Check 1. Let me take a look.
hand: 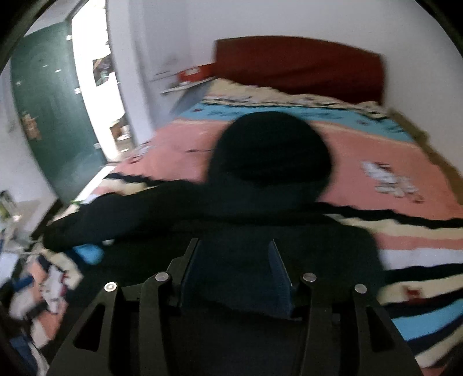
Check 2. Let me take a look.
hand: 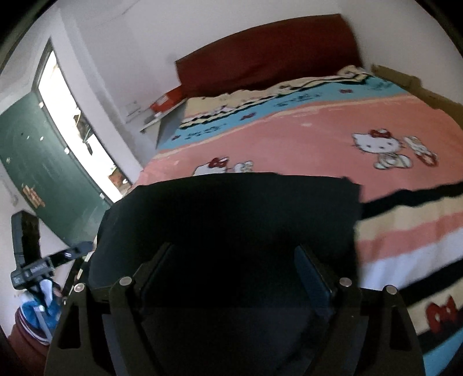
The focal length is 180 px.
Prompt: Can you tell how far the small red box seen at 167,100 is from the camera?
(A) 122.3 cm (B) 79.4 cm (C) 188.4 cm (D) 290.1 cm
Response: (A) 122.3 cm

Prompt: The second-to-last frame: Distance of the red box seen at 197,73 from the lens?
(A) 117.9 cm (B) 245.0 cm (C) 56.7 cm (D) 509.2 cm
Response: (A) 117.9 cm

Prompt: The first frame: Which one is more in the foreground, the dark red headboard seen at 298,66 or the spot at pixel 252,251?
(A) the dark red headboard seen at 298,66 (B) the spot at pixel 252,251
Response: (B) the spot at pixel 252,251

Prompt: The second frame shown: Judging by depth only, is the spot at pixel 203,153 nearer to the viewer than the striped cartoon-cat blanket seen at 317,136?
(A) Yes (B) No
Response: (B) No

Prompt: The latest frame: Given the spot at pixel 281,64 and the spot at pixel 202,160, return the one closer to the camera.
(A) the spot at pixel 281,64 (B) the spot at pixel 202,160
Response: (B) the spot at pixel 202,160

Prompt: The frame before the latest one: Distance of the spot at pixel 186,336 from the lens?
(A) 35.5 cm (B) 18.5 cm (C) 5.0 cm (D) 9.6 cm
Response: (B) 18.5 cm

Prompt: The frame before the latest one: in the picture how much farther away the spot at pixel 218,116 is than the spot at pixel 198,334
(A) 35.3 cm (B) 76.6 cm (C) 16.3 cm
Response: (B) 76.6 cm

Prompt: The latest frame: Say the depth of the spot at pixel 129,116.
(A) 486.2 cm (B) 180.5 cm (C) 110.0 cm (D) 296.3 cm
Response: (C) 110.0 cm

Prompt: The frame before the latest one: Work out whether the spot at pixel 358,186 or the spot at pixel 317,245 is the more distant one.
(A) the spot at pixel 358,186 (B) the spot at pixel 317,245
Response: (A) the spot at pixel 358,186

